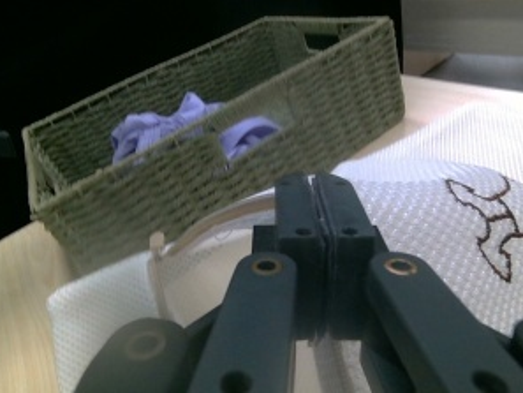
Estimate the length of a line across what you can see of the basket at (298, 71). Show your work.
Physical size ~ 37.3 cm
Edges: (32, 210), (394, 51)
Size in pixels = sqrt((394 - 32)**2 + (210 - 51)**2) = 395 px
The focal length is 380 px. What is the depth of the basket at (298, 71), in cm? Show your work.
Distance from the camera = focal length * physical size / size in pixels = 380 * 37.3 / 395 = 35.9 cm
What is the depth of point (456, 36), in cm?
148.9
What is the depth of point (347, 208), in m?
0.090
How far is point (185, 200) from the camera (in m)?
0.337
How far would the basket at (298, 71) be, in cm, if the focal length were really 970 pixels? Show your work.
Distance from the camera = focal length * physical size / size in pixels = 970 * 37.3 / 395 = 91.6 cm
